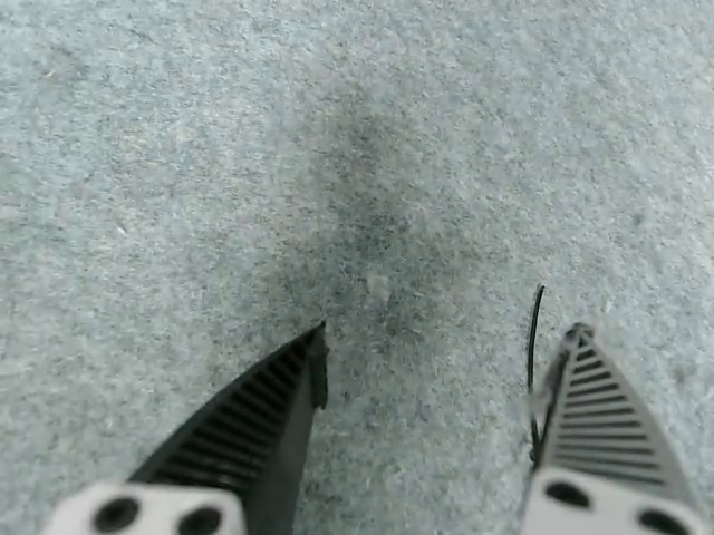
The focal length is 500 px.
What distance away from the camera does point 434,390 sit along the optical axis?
0.194m

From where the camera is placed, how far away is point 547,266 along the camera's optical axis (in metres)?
0.233

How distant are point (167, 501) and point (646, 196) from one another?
0.279 metres

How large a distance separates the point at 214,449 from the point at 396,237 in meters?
0.144

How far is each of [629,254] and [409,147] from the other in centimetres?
12.2

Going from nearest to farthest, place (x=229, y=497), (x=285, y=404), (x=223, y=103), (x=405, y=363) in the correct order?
(x=229, y=497) → (x=285, y=404) → (x=405, y=363) → (x=223, y=103)

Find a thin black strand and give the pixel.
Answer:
(532,337)

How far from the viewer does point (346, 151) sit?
0.753ft

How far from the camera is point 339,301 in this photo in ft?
0.649

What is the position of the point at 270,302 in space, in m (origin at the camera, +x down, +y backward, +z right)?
(0.013, -0.190, -0.032)

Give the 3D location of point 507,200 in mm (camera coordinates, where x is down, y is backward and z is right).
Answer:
(-33, -244, 73)

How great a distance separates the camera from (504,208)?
24.1 cm

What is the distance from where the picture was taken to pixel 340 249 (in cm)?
20.8

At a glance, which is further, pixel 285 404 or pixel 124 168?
pixel 124 168

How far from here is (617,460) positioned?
83mm

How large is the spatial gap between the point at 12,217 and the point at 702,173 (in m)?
0.344

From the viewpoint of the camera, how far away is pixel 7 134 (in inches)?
7.48

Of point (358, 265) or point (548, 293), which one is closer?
point (358, 265)
